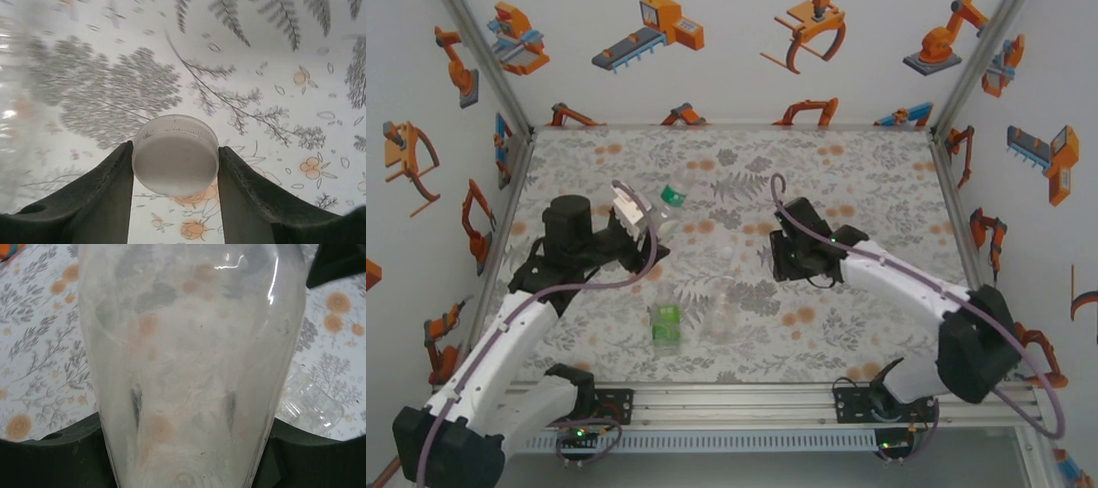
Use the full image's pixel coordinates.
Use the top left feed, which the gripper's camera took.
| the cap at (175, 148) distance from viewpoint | 0.14 m |
